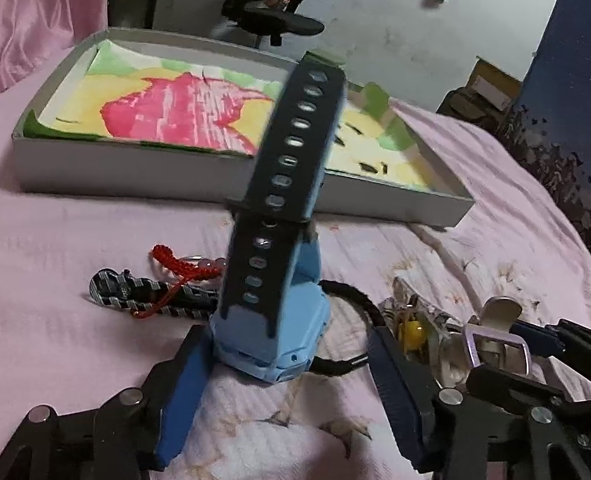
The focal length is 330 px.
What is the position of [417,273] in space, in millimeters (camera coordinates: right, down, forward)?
(83, 23, 214)

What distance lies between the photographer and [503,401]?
4.84 inches

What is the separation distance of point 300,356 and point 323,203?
0.119m

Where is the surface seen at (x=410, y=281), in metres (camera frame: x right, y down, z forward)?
(0.076, 0.027, 0.208)

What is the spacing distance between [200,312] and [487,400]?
0.470ft

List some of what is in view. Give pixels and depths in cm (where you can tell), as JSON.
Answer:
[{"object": "pink bedspread", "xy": [1, 262]}, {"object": "blue watch", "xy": [272, 337], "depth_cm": 9.2}]

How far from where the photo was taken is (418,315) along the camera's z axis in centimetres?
17.3

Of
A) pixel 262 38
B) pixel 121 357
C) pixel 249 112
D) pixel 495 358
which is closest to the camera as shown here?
pixel 121 357

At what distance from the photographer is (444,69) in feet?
7.291

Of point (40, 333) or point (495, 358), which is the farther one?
point (495, 358)

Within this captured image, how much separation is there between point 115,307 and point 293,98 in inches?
3.80

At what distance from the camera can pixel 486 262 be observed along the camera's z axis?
0.780 ft

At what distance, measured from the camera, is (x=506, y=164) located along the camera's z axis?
1.864ft

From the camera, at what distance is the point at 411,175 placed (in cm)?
33.1

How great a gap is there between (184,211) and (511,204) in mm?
429

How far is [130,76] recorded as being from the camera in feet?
0.853

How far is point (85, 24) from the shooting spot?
602 millimetres

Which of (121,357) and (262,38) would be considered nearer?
(121,357)
